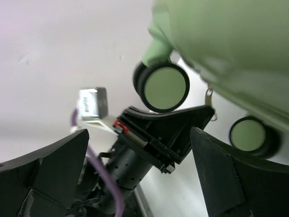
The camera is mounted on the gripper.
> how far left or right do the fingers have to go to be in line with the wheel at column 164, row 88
0.025 m right.
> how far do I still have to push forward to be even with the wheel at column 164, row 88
0.052 m.
